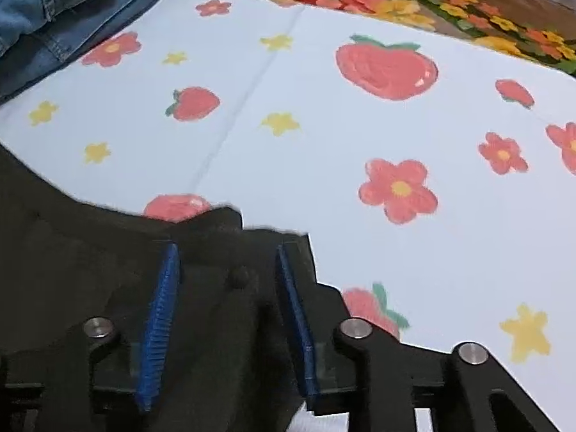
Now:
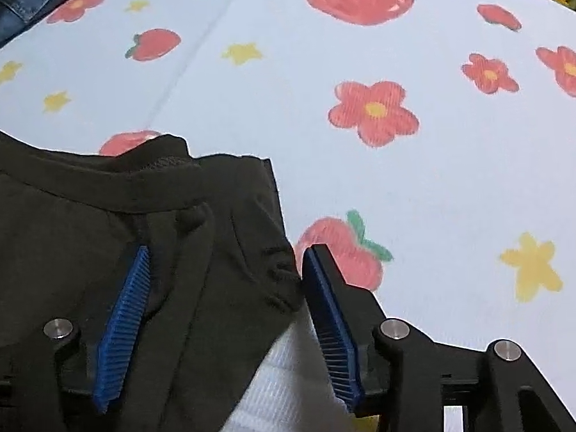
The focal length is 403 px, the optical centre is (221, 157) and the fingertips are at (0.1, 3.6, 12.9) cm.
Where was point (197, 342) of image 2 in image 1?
[237, 385]
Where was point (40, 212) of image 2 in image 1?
[87, 267]
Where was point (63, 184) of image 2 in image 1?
[110, 241]
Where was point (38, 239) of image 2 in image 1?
[86, 296]
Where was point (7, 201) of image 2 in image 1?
[51, 251]
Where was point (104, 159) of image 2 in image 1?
[151, 221]
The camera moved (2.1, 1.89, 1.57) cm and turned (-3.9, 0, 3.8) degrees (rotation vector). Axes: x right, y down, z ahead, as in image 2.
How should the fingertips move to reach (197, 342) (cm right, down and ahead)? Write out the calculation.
Match in image 1: (237, 385)
Lens distortion: too large to triangulate
Depth by eye ≈ 11.9 cm
Right of the camera ≈ -0.8 cm
Down from the camera ≈ 5.9 cm
From the fingertips = (right, down, depth) - fingertips = (-0.8, 5.9, 11.9) - (0.1, 3.6, 12.9) = (-0.9, 2.3, -1.0) cm
Would closing now pinch that exact spot? no
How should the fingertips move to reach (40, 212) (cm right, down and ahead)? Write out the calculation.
Match in image 1: (87, 267)
Lens distortion: too large to triangulate
Depth by eye ≈ 16.2 cm
Right of the camera ≈ -7.9 cm
Down from the camera ≈ 2.4 cm
From the fingertips = (right, down, depth) - fingertips = (-7.9, 2.4, 16.2) - (0.1, 3.6, 12.9) = (-8.0, -1.2, 3.3) cm
Would closing now pinch that exact spot? no
